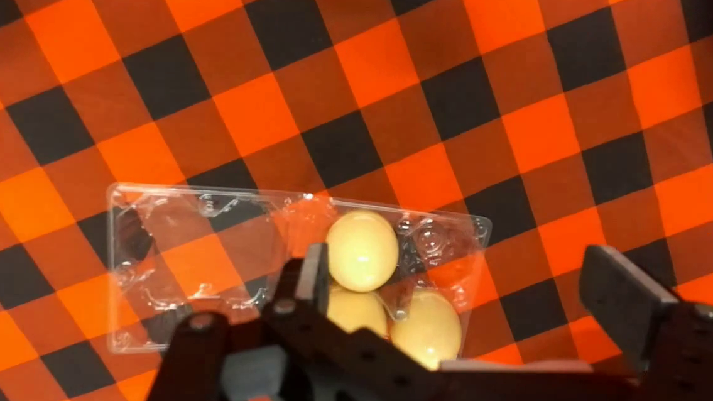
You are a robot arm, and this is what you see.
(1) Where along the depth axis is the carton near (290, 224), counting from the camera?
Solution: Approximately 30.7 cm
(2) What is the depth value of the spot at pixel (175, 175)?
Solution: Approximately 29.9 cm
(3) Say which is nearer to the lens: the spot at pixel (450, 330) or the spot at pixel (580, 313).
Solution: The spot at pixel (450, 330)
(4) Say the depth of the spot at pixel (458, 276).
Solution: Approximately 31.5 cm
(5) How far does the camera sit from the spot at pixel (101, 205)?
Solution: Approximately 30.5 cm
